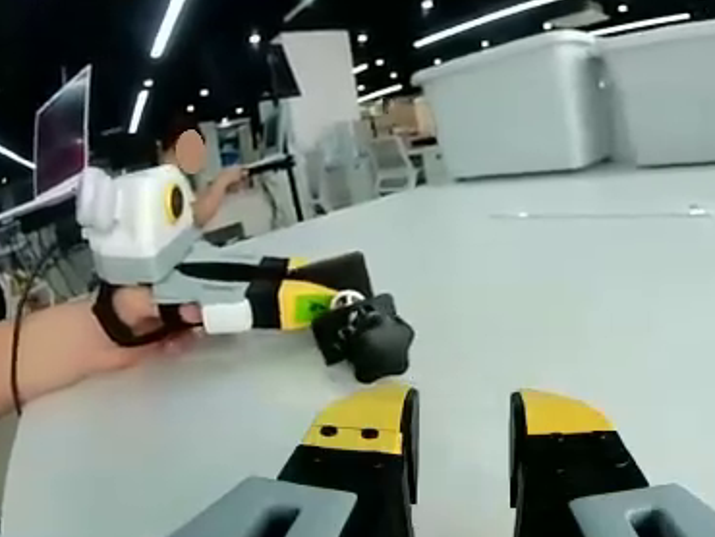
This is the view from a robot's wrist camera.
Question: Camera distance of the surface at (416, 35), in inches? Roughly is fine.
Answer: Around 183 in.

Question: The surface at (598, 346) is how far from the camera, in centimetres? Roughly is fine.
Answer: Around 18 cm.

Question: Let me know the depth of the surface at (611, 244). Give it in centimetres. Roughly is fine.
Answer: Around 30 cm.

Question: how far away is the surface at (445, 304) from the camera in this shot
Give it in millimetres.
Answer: Around 292 mm.

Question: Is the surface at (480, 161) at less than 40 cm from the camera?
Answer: No.

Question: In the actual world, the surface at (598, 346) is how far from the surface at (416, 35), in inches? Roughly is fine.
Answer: Around 214 in.

